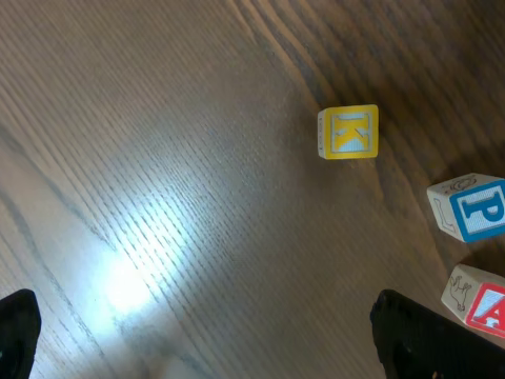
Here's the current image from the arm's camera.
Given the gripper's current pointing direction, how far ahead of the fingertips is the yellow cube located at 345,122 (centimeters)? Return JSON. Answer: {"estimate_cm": 12.5}
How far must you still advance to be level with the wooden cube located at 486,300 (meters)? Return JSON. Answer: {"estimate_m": 0.079}
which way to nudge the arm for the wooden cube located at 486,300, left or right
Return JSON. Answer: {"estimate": "right"}
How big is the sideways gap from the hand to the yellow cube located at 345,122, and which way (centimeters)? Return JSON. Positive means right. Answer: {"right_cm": 8.4}
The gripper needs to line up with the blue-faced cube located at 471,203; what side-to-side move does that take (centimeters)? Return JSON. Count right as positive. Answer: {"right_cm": 15.3}
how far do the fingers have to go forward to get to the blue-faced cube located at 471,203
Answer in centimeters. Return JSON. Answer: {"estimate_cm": 9.8}
